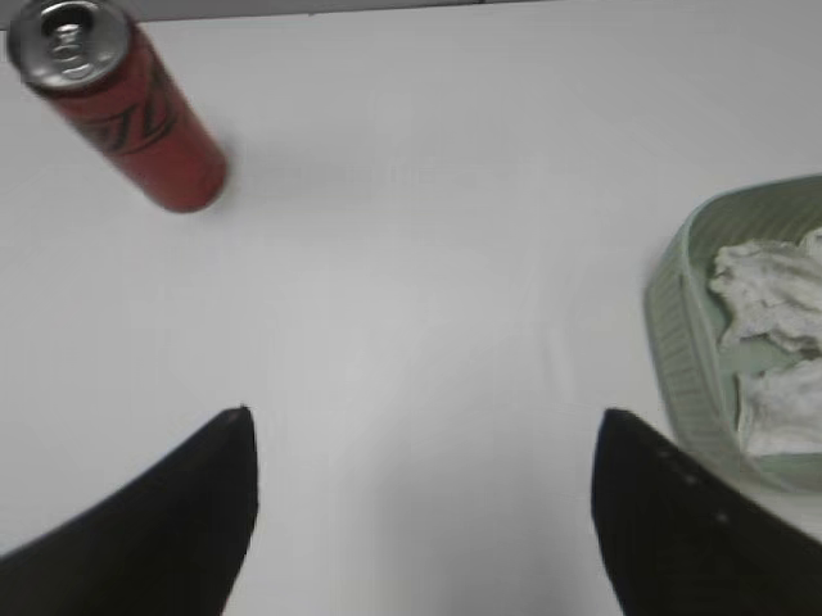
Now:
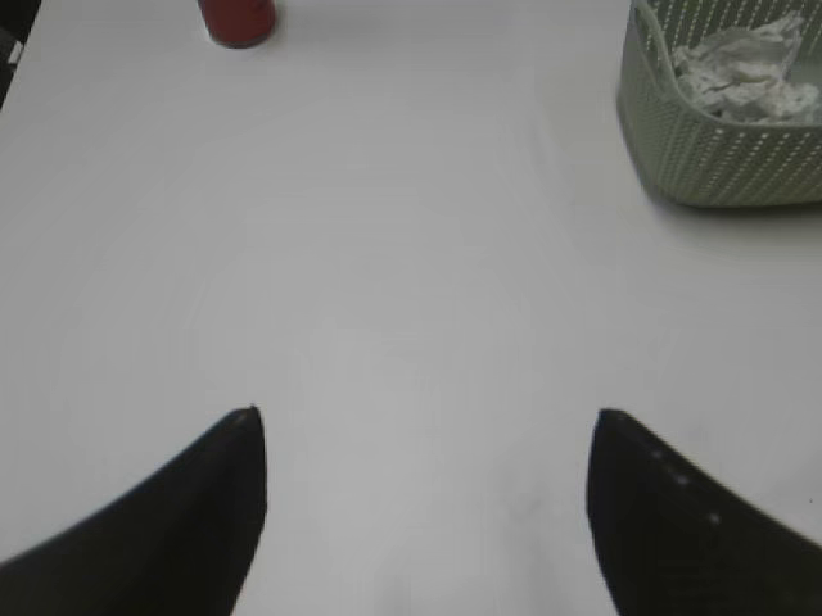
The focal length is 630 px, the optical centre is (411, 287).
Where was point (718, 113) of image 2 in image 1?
[765, 335]
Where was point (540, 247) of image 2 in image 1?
[549, 513]
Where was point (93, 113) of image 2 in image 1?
[16, 327]
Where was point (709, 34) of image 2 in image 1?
[762, 224]
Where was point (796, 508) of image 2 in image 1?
out of view
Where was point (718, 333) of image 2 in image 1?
out of view
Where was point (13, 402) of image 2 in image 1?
out of view
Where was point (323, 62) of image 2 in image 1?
[290, 240]
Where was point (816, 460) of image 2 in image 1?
out of view
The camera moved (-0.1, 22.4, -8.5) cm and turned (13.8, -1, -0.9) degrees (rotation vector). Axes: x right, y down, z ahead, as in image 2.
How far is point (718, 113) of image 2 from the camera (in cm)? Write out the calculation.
In image 1: (765, 335)
Lens distortion: small
Corrected for the turn = (765, 335) rotated by (-13.8, 1, 0.9) degrees = (796, 501)
Shift in y = 501 - 113 = 388 px
Pixels from centre = 501 - 287 = 214 px
Depth = (focal length * move down - pixels from centre * move ahead) / shift = (630 * 22.4 - 214 * (-8.5)) / 388 = (14112 - (-1819)) / 388 = 15931 / 388 = 41.1 cm
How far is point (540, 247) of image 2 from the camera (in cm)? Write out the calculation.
In image 1: (549, 513)
Lens distortion: small
Corrected for the turn = (549, 513) rotated by (-13.8, 1, 0.9) degrees = (574, 709)
Shift in y = 709 - 247 = 462 px
Pixels from centre = 709 - 287 = 422 px
Depth = (focal length * move down - pixels from centre * move ahead) / shift = (630 * 22.4 - 422 * (-8.5)) / 462 = (14112 - (-3587)) / 462 = 17699 / 462 = 38.3 cm
